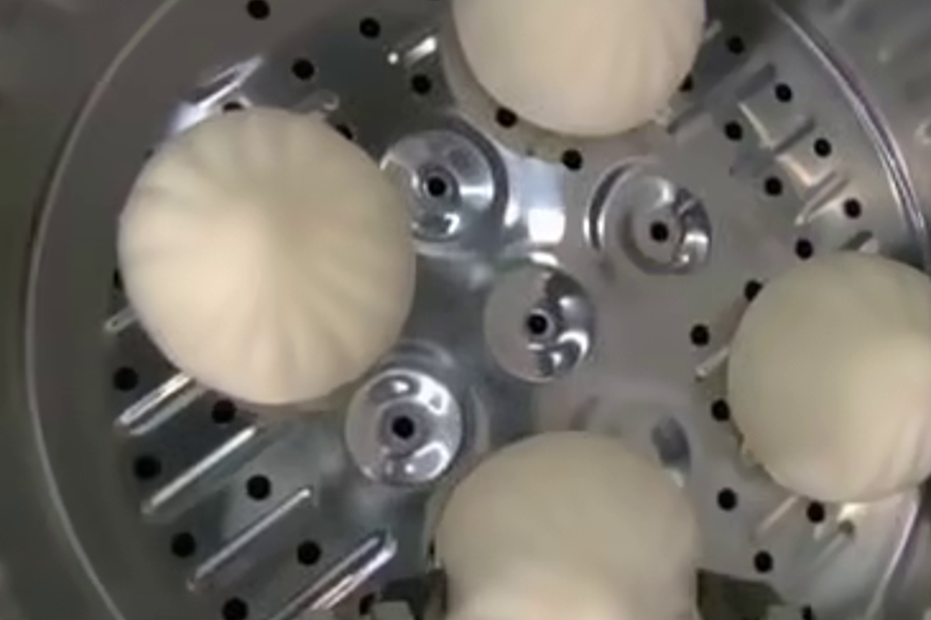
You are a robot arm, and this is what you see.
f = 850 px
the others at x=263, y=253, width Around 7.3 centimeters across.
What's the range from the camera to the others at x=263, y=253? That's 19.8 centimeters.
